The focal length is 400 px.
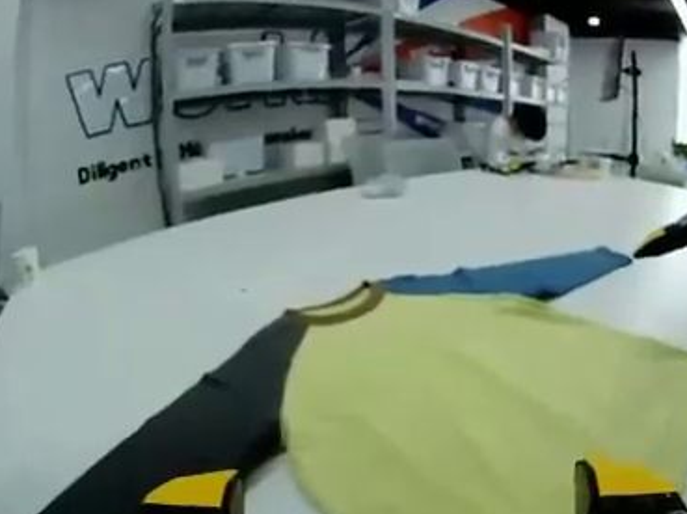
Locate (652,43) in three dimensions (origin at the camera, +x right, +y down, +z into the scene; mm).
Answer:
(4132, -3204, 3693)

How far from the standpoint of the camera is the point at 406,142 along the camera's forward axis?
1580 mm

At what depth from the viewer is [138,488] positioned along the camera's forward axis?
227 millimetres

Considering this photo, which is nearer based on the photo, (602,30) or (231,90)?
(231,90)

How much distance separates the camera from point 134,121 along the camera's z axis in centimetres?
226.1

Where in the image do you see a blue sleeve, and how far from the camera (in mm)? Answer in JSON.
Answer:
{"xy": [509, 276], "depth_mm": 526}

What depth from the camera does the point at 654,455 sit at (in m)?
0.194

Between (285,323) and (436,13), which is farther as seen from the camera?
(436,13)

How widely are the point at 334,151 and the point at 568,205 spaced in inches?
71.80

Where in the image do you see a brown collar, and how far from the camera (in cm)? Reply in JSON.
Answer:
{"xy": [341, 302], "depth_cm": 49.3}

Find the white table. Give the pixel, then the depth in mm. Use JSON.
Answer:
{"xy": [127, 306], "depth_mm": 552}

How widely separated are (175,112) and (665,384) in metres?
2.840

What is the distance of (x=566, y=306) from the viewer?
432mm

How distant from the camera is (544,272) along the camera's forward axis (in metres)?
0.532

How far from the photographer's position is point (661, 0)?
2.820 meters

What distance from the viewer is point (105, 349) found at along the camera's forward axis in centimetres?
43.1

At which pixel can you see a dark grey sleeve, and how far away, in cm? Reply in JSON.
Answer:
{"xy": [127, 477], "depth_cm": 23.6}

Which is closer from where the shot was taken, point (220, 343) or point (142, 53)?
point (220, 343)

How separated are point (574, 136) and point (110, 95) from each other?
5399 mm

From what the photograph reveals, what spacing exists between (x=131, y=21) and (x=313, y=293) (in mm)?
2665

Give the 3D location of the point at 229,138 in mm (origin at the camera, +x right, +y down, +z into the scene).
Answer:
(-831, -842, 2670)
